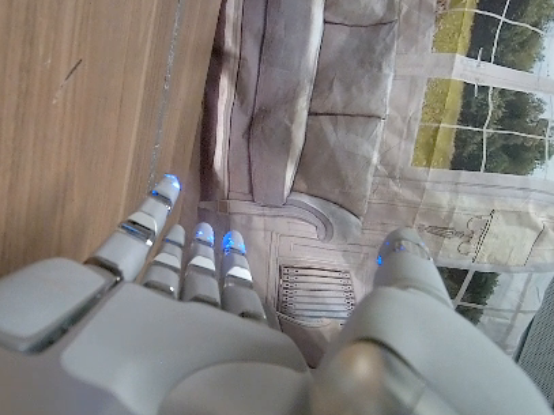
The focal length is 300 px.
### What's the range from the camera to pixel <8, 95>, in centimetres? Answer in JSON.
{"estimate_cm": 12.9}

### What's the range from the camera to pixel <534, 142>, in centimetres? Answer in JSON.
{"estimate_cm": 66.2}

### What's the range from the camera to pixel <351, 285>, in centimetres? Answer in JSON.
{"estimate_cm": 69.2}

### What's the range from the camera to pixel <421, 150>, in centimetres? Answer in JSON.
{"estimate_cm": 64.0}

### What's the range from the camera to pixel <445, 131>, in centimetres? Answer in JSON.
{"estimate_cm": 63.6}

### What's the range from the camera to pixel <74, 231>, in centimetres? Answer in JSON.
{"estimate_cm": 20.9}

